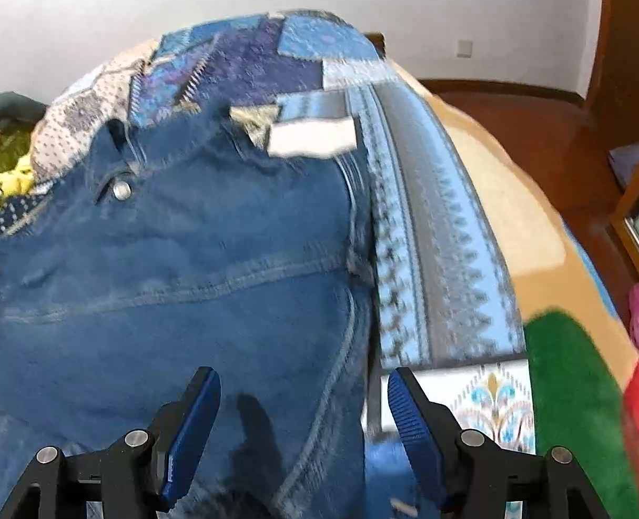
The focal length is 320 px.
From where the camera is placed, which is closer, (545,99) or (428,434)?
(428,434)

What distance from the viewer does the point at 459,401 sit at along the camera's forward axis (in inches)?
5.29

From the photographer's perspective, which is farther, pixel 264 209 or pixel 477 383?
pixel 264 209

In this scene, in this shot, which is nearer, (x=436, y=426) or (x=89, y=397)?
(x=436, y=426)

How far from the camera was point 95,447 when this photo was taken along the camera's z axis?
118 millimetres

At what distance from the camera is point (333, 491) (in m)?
0.111

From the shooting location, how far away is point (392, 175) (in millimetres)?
244

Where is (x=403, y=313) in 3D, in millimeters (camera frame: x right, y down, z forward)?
(46, 29, 171)

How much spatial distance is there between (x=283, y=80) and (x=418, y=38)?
3.962ft

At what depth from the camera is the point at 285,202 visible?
0.773 ft

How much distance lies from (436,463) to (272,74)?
1.816 feet

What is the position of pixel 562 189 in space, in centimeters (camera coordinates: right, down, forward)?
(92.4, -29.3, 96.4)

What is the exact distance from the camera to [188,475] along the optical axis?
6.4 cm

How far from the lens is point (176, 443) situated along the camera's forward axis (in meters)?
0.065

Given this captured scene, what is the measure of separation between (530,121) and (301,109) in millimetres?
1467

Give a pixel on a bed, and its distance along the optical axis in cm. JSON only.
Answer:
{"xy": [443, 241], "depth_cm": 19.5}

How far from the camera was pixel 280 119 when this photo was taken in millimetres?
375

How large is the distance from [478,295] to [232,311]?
0.459ft
